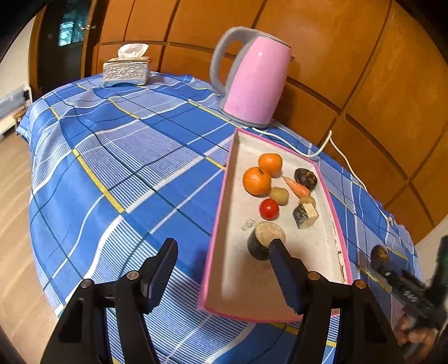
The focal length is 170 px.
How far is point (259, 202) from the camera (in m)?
0.237
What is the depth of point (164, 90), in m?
0.446
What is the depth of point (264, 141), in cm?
32.0
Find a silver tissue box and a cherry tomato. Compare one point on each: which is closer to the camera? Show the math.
Silver tissue box: at (133, 71), depth: about 40.8 cm
Cherry tomato: at (268, 207), depth: about 20.7 cm
Compare the depths: 20.7 < 40.8
Answer: cherry tomato
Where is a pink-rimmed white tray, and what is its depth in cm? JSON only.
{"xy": [240, 287], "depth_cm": 15.2}
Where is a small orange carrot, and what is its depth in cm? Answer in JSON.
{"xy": [299, 190], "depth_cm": 26.8}
